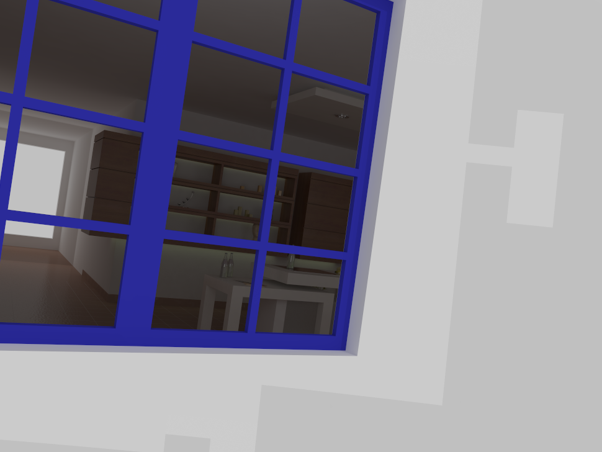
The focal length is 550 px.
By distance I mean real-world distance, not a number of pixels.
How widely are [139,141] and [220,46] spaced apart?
481cm

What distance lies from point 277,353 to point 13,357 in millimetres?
852

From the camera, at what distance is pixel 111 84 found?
20.2 ft

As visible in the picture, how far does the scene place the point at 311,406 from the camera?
81.2 inches

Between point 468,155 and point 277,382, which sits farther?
point 468,155

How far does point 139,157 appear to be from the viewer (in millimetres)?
1800

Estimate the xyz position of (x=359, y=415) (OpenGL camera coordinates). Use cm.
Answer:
(23, -75, -217)

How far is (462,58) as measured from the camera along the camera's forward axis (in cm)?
232

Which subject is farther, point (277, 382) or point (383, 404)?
point (383, 404)

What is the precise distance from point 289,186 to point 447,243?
5.29 m

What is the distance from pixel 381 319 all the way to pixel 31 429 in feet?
4.16

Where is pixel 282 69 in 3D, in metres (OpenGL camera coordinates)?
(-0.07, 0.58, -2.04)

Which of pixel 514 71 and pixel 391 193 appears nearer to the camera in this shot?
pixel 391 193

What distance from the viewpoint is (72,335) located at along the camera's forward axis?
1.73 meters

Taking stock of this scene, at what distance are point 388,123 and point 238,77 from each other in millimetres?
3209

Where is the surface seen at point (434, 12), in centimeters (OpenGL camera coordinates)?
(54, 87, -223)

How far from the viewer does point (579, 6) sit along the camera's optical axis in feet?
8.73

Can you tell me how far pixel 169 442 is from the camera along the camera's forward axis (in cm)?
181

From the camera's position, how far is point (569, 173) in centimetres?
269

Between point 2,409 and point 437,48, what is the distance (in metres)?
2.00

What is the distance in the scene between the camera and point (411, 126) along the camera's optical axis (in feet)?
7.26

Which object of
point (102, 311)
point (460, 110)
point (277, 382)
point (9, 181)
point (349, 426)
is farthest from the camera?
point (102, 311)

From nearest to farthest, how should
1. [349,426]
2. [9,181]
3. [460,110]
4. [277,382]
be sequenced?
[9,181] < [277,382] < [349,426] < [460,110]
